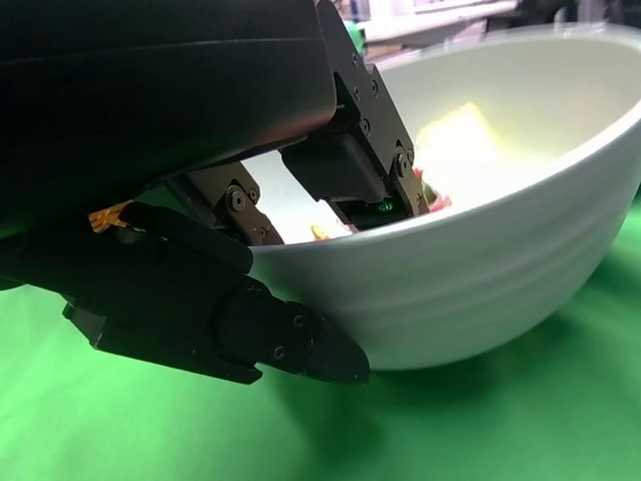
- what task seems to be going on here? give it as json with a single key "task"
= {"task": "reaching into or gripping a white container that holds some items"}
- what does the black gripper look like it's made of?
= black plastic and metal
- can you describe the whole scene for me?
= a black robotic gripper is up against the rim of a big white bowl-like container sitting on a bright green surface. there are some colorful items inside, including a pale yellowish one, but they're partly hidden. the background at the top is blurry.
- does the point at column 588, row 8 exceed 200 cm in distance from the camera
True or false?
= True.
- Which sits further from the lens, the point at column 522, row 75 or the point at column 639, row 115?
= point at column 522, row 75
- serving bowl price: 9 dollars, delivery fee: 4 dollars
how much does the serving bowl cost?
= the serving bowl costs 9 dollars.
- How far does the point at column 563, row 186 lie from the point of view of this shot (centimetres)?
= 12.0
